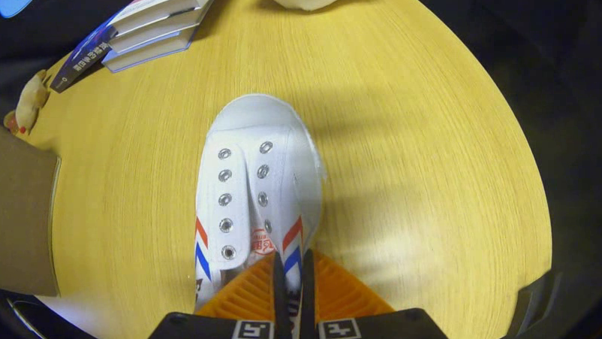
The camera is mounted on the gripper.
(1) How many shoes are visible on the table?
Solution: One shoe.
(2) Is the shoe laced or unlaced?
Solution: The shoe is unlaced, as its eyelets are empty.
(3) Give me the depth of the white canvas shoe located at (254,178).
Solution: 15.5 cm
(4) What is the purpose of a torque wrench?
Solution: A torque wrench is used to tighten a fastener to a specified torque.
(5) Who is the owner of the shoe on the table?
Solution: The photo does not indicate who owns the shoe.
